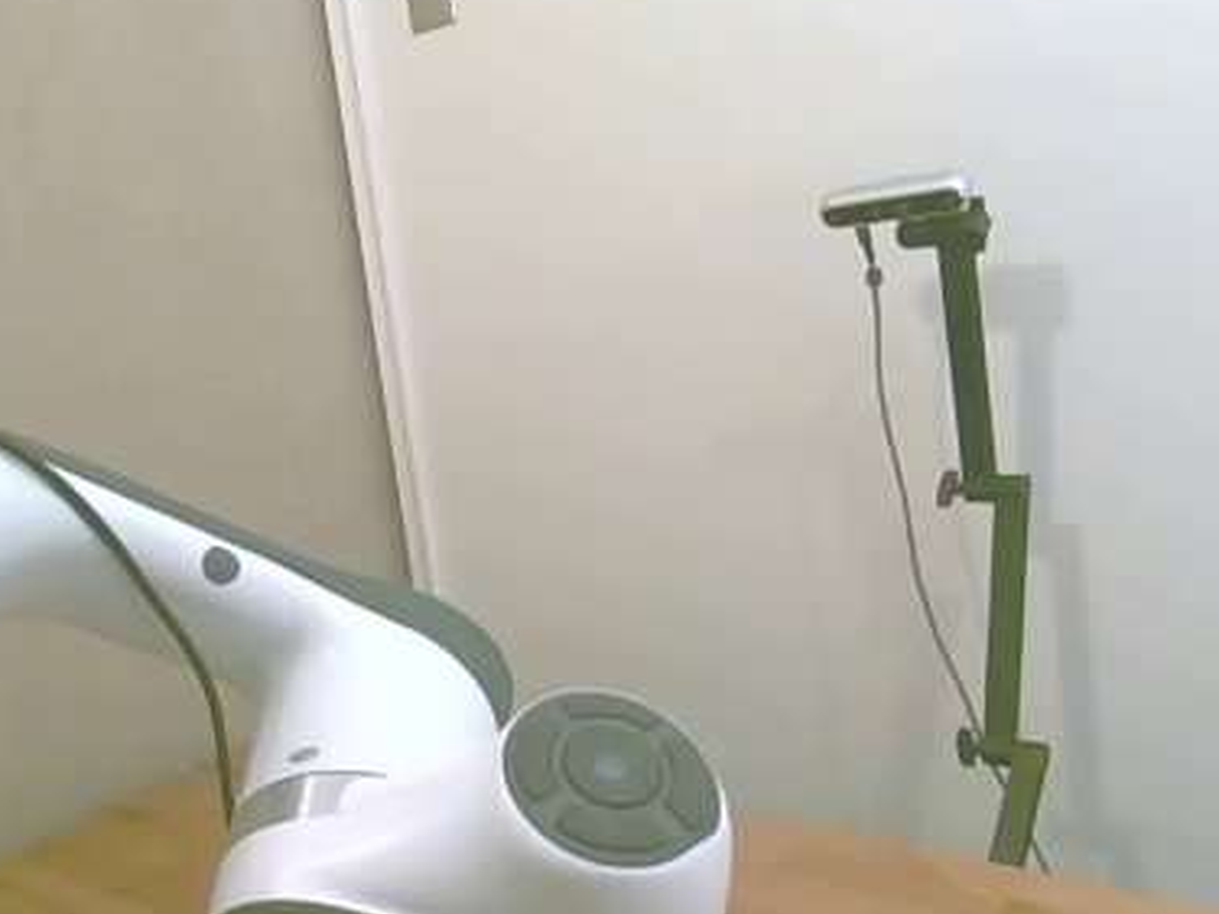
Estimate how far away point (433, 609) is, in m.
0.501
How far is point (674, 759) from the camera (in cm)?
40.7
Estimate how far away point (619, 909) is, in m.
0.391
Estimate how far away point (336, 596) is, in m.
0.491
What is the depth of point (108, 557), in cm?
44.5
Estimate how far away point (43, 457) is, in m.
0.438
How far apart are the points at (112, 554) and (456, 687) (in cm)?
13.4
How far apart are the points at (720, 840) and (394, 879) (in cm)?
10.4
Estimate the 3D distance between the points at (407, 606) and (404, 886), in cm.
12.7
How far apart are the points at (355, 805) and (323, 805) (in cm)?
1.2
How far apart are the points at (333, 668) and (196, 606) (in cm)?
5.5
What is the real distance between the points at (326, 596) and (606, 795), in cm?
15.0
